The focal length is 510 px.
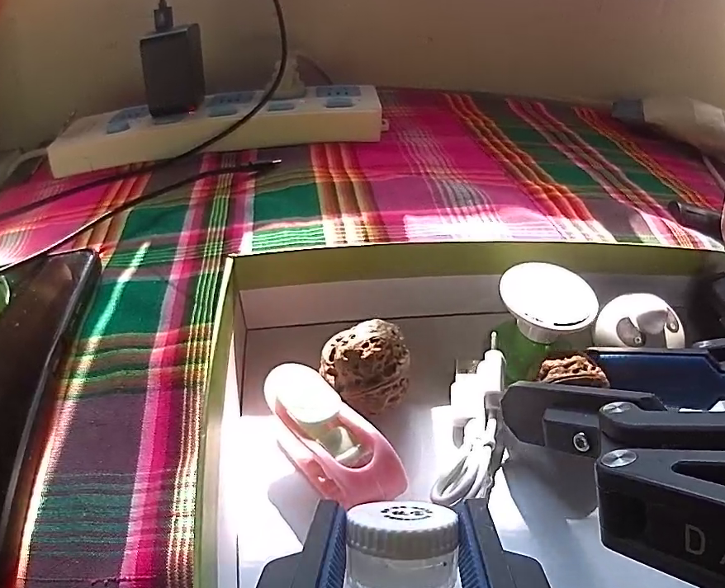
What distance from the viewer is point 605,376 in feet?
0.502

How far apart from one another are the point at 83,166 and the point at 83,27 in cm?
17.2

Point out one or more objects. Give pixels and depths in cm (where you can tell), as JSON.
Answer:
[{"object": "small jar", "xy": [403, 552], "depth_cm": 10.0}, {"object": "pink clip", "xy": [331, 432], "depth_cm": 13.1}, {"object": "white box", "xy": [236, 354]}]

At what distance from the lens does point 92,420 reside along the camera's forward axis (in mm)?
161

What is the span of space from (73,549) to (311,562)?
88 millimetres

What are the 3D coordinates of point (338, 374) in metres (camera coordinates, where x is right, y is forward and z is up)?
(-0.007, 0.147, -0.023)

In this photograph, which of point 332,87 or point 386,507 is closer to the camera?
point 386,507

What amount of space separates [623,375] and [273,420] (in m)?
0.115

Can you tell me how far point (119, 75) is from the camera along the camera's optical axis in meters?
0.416

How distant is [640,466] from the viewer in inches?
2.93

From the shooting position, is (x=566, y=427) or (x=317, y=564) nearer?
(x=317, y=564)

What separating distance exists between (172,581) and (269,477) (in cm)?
4.3

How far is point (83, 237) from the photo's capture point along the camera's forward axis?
0.260 meters

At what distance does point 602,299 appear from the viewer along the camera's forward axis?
0.647 ft

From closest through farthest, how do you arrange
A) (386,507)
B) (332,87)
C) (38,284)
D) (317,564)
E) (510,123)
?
(317,564)
(386,507)
(38,284)
(332,87)
(510,123)

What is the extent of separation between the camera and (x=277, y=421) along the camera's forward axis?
0.149 m

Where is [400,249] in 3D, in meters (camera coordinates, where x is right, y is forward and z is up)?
(0.013, 0.176, 0.016)

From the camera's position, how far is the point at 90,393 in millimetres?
170
